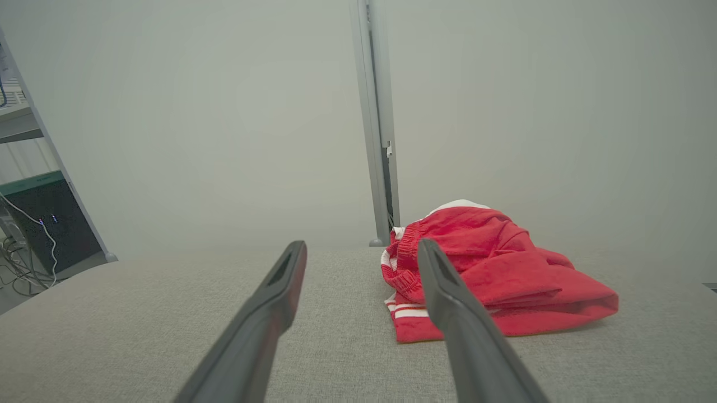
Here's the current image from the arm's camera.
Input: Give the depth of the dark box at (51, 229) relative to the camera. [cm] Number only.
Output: 121.0
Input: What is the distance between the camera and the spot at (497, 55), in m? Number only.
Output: 0.545
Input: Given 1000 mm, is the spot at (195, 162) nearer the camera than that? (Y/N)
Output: Y
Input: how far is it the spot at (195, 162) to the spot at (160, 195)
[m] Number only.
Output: 0.169
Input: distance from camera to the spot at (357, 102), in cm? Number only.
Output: 62.8
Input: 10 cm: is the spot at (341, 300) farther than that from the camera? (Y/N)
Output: Y
